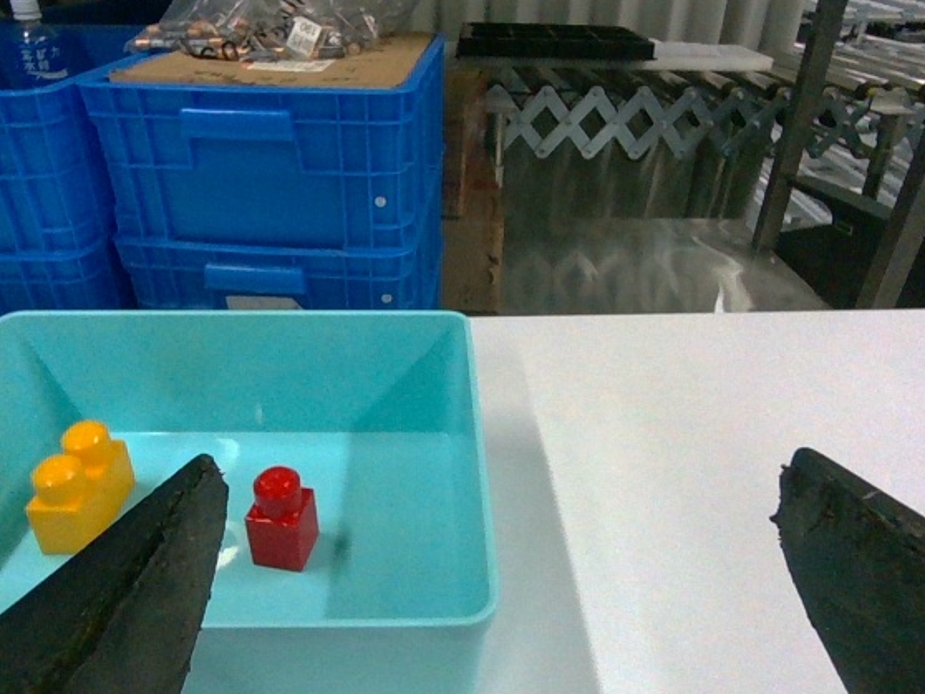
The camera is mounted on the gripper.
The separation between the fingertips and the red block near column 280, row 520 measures 0.295 meters.
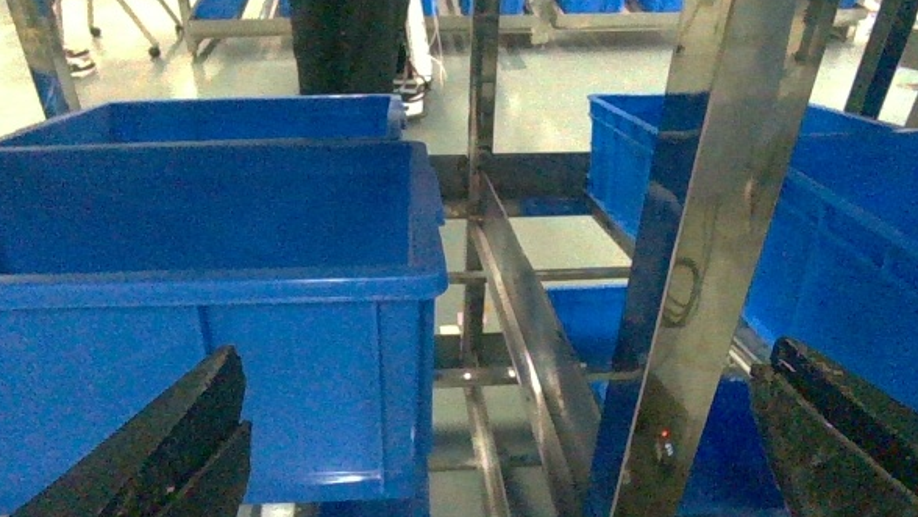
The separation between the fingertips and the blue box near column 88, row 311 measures 0.330 meters.
